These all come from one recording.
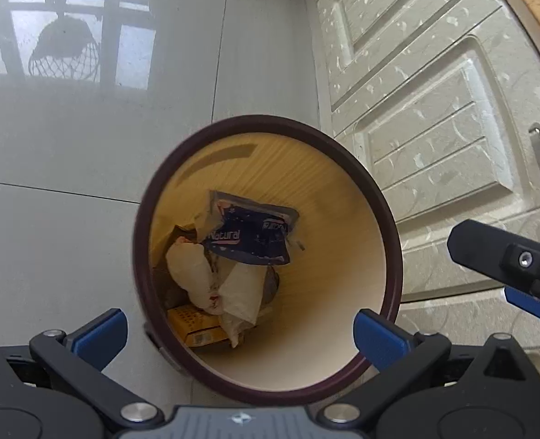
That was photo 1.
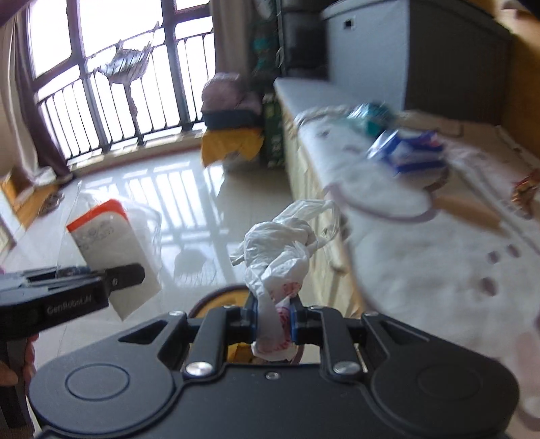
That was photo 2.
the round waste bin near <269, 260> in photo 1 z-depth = 417 mm
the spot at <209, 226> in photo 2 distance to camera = 1111 mm
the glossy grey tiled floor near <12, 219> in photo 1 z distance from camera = 393 mm
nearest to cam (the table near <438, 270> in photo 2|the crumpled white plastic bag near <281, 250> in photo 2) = the crumpled white plastic bag
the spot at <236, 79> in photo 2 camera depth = 1200 mm
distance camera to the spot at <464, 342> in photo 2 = 126 mm
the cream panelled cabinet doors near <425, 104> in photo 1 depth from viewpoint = 391 mm
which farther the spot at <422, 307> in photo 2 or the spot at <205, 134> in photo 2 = the spot at <205, 134> in photo 2
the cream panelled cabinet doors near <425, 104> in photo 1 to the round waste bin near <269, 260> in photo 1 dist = 284 mm
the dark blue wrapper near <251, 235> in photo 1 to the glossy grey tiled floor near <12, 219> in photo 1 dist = 349 mm
